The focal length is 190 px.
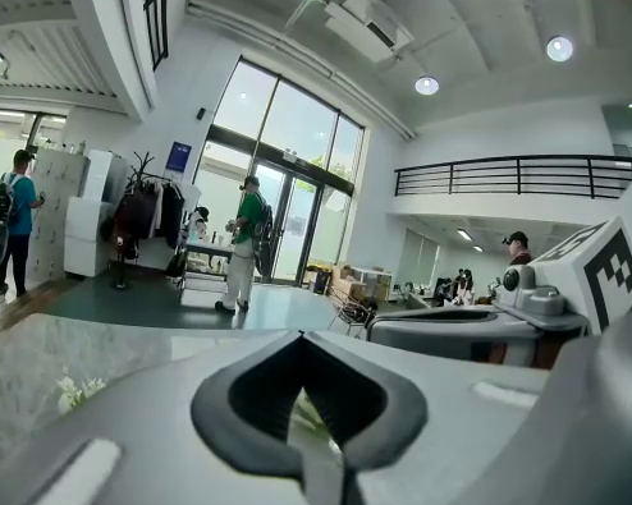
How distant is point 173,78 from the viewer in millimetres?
1921

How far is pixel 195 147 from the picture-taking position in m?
2.44

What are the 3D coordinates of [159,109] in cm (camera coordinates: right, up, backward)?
(-239.9, 219.8, -196.1)

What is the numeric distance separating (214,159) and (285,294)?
9.189ft

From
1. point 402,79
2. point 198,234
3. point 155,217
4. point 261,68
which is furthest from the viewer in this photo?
point 402,79

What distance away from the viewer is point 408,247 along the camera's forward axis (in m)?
6.03

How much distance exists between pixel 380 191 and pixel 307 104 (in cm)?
278.4

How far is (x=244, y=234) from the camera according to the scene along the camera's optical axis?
7.331 ft

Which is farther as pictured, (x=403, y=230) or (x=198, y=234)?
(x=403, y=230)

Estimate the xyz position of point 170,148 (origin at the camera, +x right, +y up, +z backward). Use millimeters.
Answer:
(-2199, 1562, -2230)

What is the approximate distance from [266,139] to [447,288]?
719.3cm

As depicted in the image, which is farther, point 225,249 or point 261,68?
point 261,68

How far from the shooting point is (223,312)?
220.8 centimetres

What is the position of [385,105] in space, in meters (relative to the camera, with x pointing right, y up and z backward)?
(1.906, 3.803, -4.142)

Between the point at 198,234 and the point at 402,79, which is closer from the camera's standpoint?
the point at 198,234

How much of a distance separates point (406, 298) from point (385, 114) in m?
5.35

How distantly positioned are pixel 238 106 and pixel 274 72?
1.24 meters

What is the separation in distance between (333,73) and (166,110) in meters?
3.36

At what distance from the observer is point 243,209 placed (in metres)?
2.20

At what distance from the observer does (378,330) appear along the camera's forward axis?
0.13 metres

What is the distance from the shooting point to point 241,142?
3033 mm

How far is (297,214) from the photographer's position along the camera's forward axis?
3950 millimetres

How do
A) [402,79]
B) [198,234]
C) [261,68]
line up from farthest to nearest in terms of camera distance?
1. [402,79]
2. [261,68]
3. [198,234]
